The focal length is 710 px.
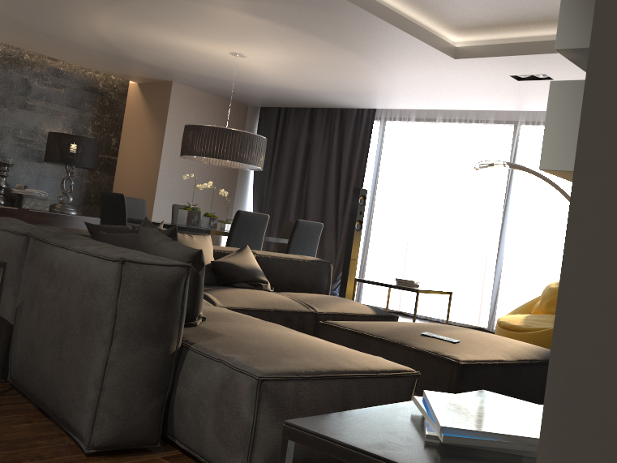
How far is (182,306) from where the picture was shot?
8.73ft

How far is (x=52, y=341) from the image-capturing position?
9.11 ft

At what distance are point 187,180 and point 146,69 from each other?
155cm

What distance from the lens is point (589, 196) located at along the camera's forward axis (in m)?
0.58

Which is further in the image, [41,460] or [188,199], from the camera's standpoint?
[188,199]

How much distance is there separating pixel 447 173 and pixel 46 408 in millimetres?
6441

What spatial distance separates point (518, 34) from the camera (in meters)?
5.61

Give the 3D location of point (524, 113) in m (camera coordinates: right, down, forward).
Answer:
(2.51, -1.38, 8.03)

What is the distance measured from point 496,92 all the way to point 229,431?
5.40m

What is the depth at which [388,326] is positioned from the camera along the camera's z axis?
3757mm

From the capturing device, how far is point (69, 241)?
3.10 m

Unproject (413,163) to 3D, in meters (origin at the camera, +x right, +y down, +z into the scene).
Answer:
(1.33, -0.86, 8.92)

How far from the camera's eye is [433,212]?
8690 millimetres

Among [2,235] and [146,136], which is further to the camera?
[146,136]

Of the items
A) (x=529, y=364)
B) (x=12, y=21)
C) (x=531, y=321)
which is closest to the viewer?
(x=529, y=364)

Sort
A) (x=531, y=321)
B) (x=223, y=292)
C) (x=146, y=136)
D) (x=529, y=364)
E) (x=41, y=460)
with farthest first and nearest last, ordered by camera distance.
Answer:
1. (x=146, y=136)
2. (x=531, y=321)
3. (x=223, y=292)
4. (x=529, y=364)
5. (x=41, y=460)

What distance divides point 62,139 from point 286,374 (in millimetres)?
7130

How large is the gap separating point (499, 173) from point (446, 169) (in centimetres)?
69

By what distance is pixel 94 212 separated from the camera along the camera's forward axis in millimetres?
9684

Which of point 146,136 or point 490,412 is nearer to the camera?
point 490,412

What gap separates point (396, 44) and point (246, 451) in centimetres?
428

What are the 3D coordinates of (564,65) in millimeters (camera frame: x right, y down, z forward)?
(2086, -1359, 5596)

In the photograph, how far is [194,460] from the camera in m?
2.60
